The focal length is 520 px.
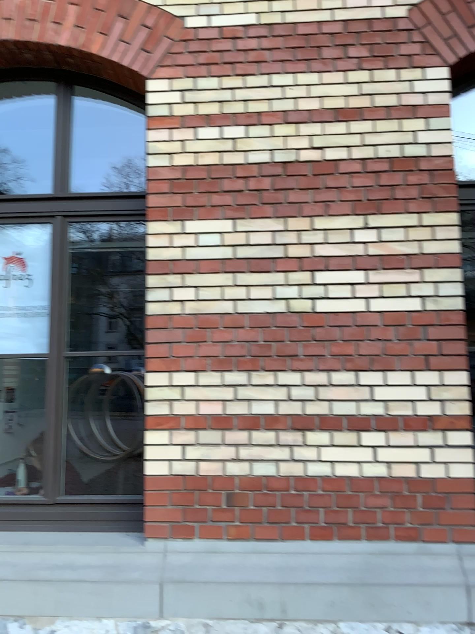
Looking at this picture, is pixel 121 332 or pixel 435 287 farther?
pixel 121 332

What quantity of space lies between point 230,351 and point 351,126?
4.32 ft

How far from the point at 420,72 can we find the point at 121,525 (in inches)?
110

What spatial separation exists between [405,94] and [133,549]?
8.64 ft

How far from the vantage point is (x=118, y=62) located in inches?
111

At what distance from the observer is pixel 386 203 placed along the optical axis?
2648 millimetres

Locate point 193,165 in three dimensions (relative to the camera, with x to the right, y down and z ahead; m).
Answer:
(-0.23, -0.75, 2.72)

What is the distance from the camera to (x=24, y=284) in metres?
3.02

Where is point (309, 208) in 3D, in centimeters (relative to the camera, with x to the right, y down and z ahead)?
(37, -52, 267)

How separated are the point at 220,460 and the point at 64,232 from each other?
1.54 meters

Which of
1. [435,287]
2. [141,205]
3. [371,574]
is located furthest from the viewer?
[141,205]

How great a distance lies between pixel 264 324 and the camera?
8.55 feet

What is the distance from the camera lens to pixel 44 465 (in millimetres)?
2816

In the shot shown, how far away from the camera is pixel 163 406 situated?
258cm

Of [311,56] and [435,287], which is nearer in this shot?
[435,287]

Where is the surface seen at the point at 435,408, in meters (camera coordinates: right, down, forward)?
(0.95, 0.47, 2.51)

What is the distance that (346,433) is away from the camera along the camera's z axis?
2523 mm

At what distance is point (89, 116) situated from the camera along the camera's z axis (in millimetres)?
4102

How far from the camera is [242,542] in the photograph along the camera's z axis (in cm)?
247

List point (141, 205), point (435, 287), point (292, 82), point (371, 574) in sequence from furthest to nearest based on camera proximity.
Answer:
point (141, 205) > point (292, 82) > point (435, 287) > point (371, 574)

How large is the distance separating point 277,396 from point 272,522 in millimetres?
592

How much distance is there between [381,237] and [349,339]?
0.54 metres

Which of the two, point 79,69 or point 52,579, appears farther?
point 79,69
